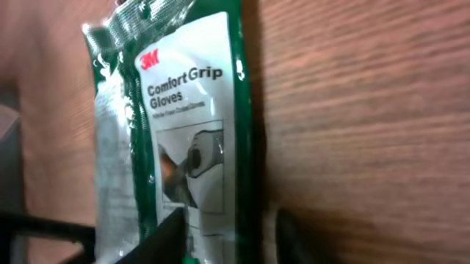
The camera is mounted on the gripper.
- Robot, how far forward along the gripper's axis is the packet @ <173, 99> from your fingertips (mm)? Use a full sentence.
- In the gripper's forward direction, the gap from the tips to the packet @ <173, 99> measures 34 mm.
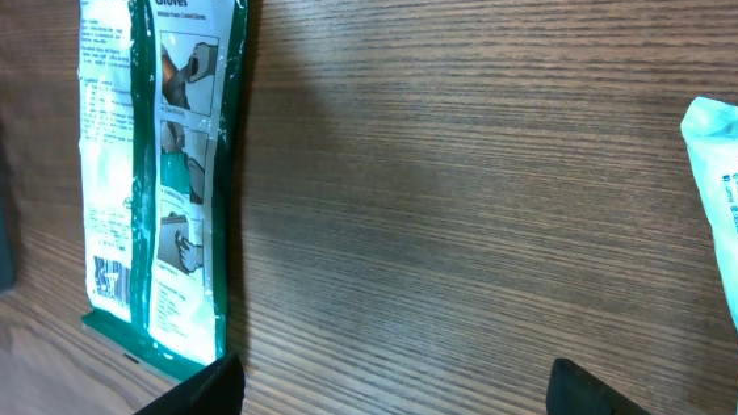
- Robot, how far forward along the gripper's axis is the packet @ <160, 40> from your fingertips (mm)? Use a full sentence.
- In the gripper's forward direction, the gap from the tips to the packet @ <160, 40> measures 177 mm.
